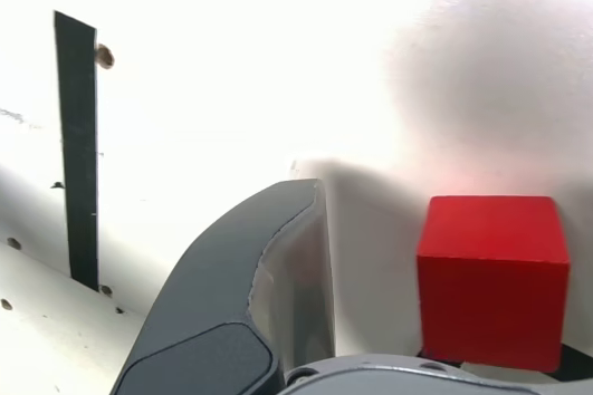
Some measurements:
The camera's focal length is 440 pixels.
What would you say the width of the red cube is?
A. 19 mm
B. 37 mm
-> B. 37 mm
What depth would a depth sensor at the camera report for the red cube?
A. 182 mm
B. 116 mm
-> B. 116 mm
What length does the red cube have?
A. 54 mm
B. 25 mm
-> A. 54 mm
